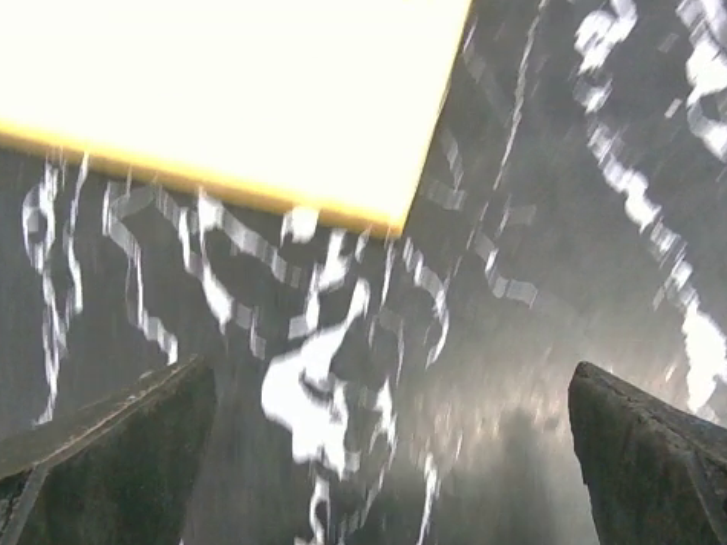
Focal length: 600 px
Tell me the distance from the viewpoint to the spot at (89, 524).
Answer:
9.0 centimetres
What's the depth to the spot at (192, 261)?
Answer:
20.8 centimetres
The spot at (706, 522) closer than the spot at (380, 535)? (yes/no)
Answer:
yes
